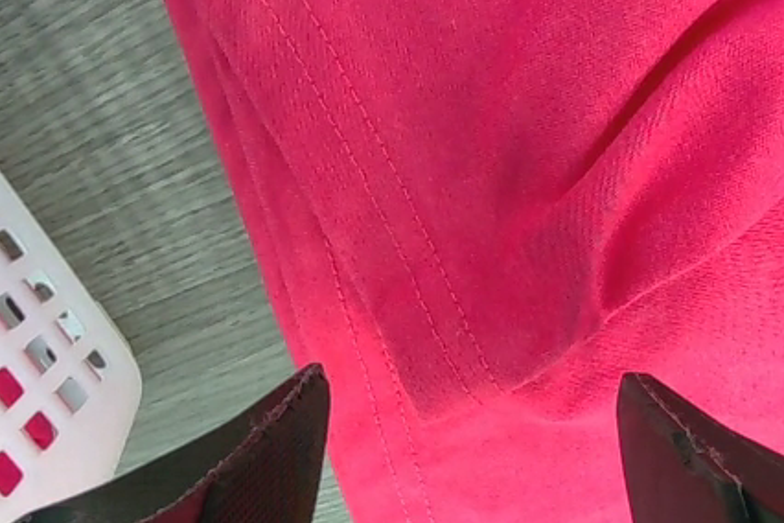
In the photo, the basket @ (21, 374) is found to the left of the gripper.
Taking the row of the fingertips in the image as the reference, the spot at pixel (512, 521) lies below it.
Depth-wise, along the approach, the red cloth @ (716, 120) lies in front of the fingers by 0.021m.
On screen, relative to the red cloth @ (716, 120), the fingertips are lower.
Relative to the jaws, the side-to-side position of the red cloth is 0.042m right.
